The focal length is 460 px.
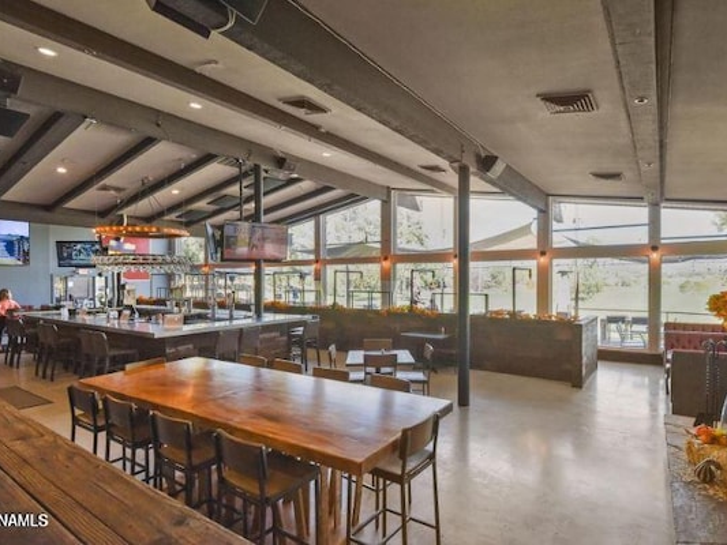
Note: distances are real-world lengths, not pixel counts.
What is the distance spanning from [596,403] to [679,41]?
4.51 meters

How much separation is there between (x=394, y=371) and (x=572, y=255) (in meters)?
6.30

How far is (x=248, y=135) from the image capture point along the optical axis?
795 cm

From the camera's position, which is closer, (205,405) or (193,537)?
(193,537)

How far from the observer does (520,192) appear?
775 cm

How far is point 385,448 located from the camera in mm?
2205

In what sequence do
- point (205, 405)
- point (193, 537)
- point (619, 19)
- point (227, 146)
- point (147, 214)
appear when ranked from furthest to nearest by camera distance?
point (147, 214) → point (227, 146) → point (205, 405) → point (619, 19) → point (193, 537)

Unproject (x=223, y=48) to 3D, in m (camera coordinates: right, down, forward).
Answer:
(-1.27, -2.04, 4.22)

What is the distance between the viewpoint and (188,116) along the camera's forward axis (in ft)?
23.2

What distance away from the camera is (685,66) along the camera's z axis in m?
3.05

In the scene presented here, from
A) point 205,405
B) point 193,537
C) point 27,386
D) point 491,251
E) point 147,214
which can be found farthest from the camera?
point 147,214

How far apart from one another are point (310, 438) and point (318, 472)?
0.36 metres

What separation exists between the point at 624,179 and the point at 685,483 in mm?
5533

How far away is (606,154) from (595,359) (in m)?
3.91

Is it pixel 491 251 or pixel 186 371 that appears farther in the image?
pixel 491 251

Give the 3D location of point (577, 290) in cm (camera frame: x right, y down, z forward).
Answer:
(460, 40, 967)

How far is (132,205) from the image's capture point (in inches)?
478

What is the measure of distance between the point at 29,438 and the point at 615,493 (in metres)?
3.71

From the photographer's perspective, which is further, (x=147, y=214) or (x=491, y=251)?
(x=147, y=214)

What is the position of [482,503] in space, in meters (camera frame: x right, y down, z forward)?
(0.86, 1.66, 3.26)

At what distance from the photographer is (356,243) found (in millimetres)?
13202

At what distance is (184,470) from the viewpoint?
2.67 m

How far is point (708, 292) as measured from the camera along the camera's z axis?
8349 millimetres
